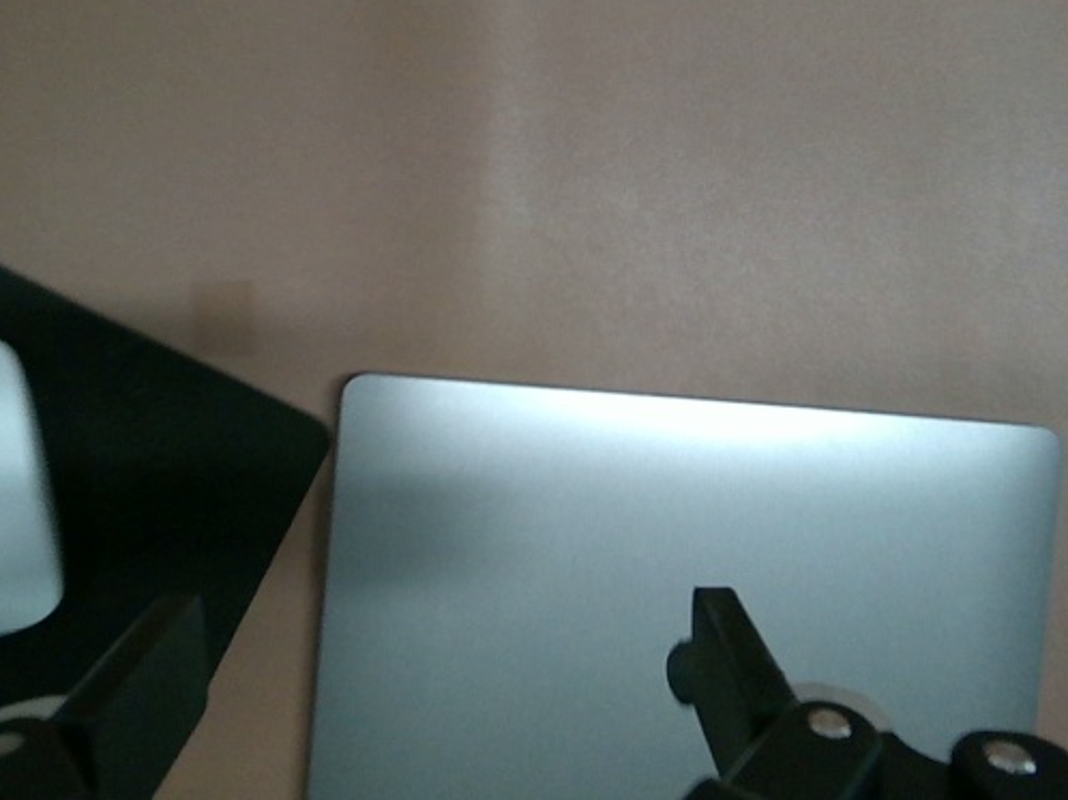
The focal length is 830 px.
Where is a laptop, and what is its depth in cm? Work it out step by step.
Location: (528, 532)
Opposite edges: (326, 584), (1040, 641)
Size in the image = sqrt((1040 - 326)^2 + (641 - 584)^2) = 716 px
Actual size: about 30.2 cm
Distance = focal length * actual size / size in the image = 830 * 30.2 / 716 = 35.0 cm
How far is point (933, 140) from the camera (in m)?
0.35
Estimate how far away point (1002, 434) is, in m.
0.35
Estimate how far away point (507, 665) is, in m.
0.33
